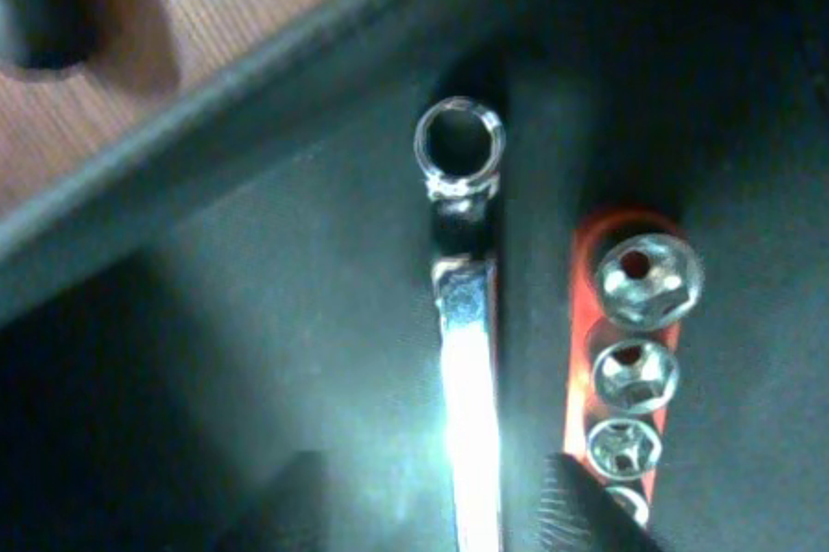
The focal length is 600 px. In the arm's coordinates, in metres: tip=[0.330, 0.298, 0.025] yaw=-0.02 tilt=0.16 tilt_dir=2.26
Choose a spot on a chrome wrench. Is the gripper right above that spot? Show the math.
Chrome wrench: at (462, 130)
Spot straight below the gripper: (445, 411)
Gap right in the image ~ 0.002 m
Gap up in the image ~ 0.052 m
Image right, in the arm's axes = (cos(yaw), sin(yaw)) = (cos(-0.02), sin(-0.02)) = (1.000, -0.020)
Image up, in the arm's axes = (-sin(yaw), cos(yaw)) = (0.020, 1.000)
Move = gap right * image right + gap up * image up = 0.002 * (1.000, -0.020) + 0.052 * (0.020, 1.000) = (0.003, 0.052) m
New position = tip + move = (0.330, 0.298) + (0.003, 0.052) = (0.333, 0.350) m
Distance to move = sqrt(0.003**2 + 0.052**2) = 0.052 m
Lined up (within 0.02 m)? 0.052 >= 0.02, so no
